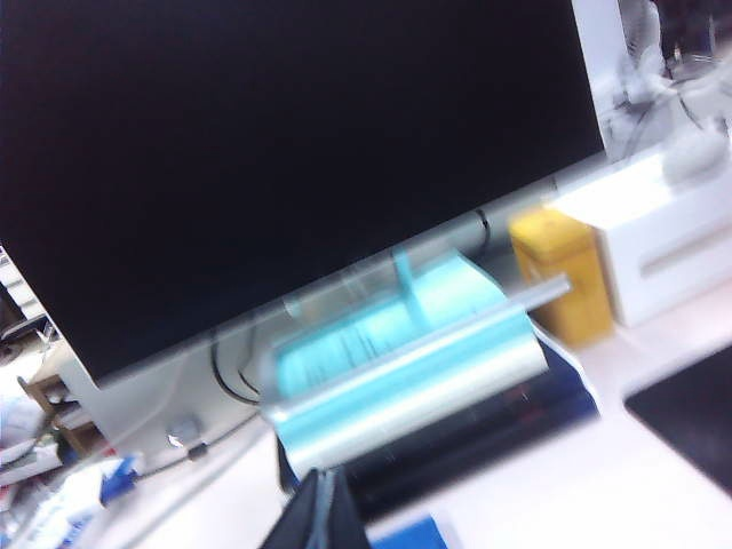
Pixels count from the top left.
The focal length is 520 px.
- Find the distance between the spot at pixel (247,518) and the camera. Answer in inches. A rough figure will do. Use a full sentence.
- The depth of the spot at pixel (247,518) is 21 inches.
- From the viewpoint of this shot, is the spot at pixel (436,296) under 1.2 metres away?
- Yes.
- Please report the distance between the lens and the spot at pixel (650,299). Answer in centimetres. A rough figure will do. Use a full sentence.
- The camera is separated from the spot at pixel (650,299) by 56 centimetres.
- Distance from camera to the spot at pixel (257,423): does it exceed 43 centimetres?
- Yes.
